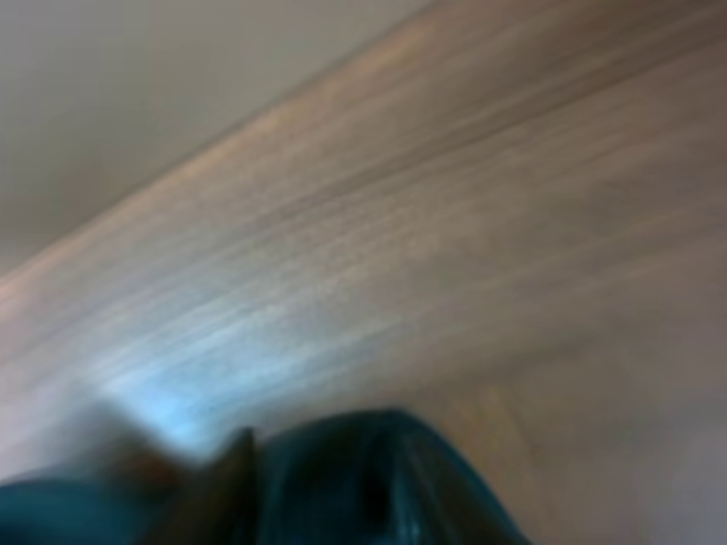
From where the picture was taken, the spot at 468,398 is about 34.3cm away.
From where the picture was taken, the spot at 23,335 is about 49.7cm away.
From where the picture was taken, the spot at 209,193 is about 44.0cm away.
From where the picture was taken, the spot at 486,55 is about 37.3cm away.
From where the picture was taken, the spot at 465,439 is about 34.0cm away.
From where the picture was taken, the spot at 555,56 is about 35.6cm away.
